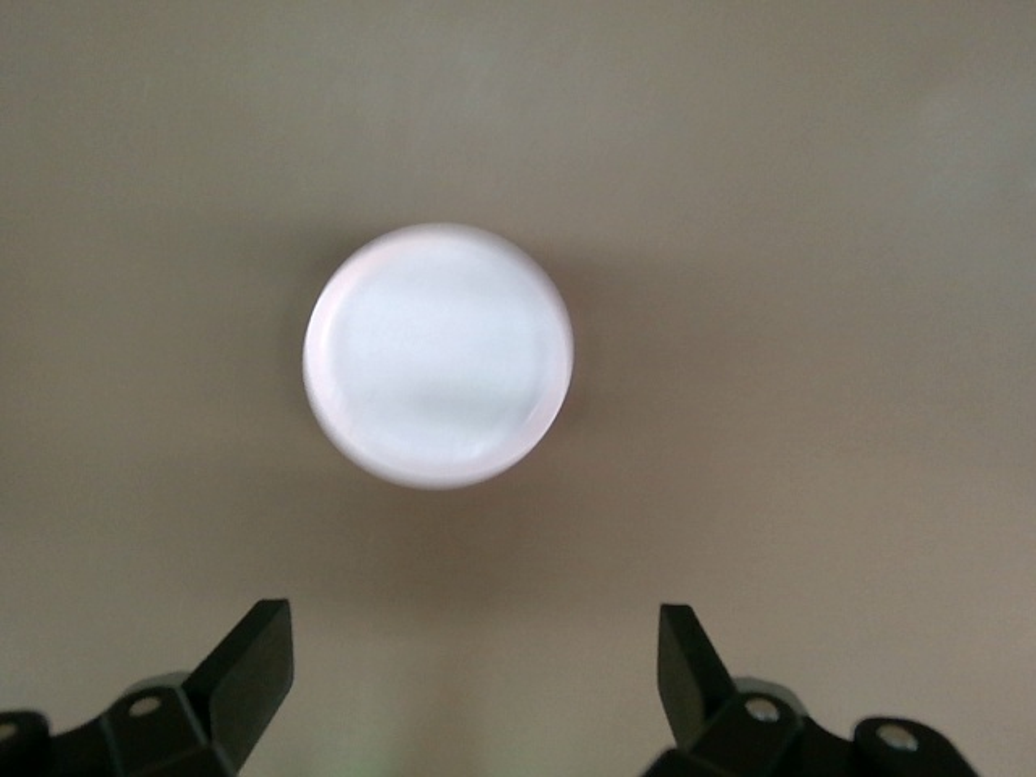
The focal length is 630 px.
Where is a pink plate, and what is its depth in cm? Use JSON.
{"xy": [437, 355], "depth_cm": 45.3}
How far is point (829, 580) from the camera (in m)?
0.55
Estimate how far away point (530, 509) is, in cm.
50.4
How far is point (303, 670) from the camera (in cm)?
53.7
